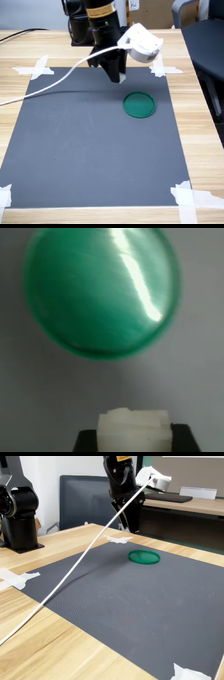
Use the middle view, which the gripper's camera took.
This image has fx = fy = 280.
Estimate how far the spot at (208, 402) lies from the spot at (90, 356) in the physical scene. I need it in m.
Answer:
It's about 0.087 m.
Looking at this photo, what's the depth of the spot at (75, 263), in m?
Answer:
It's 0.167 m away.
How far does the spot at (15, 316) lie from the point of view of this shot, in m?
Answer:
Roughly 0.178 m from the viewpoint.
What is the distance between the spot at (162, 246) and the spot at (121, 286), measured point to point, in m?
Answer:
approx 0.034 m
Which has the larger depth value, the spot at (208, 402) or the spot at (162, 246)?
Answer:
Looks like the spot at (208, 402).
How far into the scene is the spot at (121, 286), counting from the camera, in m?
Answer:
The camera is 0.170 m from the spot at (121, 286).
